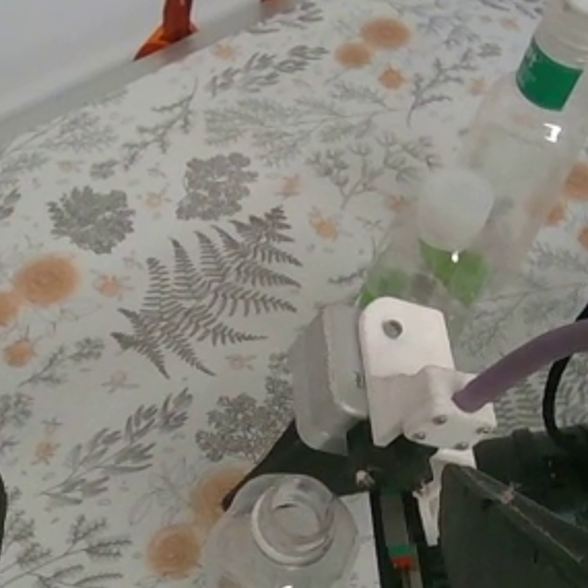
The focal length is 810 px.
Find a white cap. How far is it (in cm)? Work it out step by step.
Pixel: (454, 203)
Edges: (433, 244), (469, 172)
Apparent span = √((469 - 433)² + (244 - 172)²) = 80 px
Real span ≈ 3.7 cm
Distance from the camera = focal length × real span / apparent span = 810 × 3.7 / 80 = 37.5 cm
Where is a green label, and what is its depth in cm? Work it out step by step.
Pixel: (545, 83)
Edges: (521, 64), (569, 91)
Apparent span = √((569 - 521)² + (91 - 64)²) = 55 px
Real span ≈ 2.8 cm
Distance from the camera = focal length × real span / apparent span = 810 × 2.8 / 55 = 41.2 cm
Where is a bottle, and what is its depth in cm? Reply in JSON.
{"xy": [281, 549], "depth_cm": 30.2}
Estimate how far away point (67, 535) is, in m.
0.45
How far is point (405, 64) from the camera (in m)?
0.65
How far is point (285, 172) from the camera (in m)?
0.59
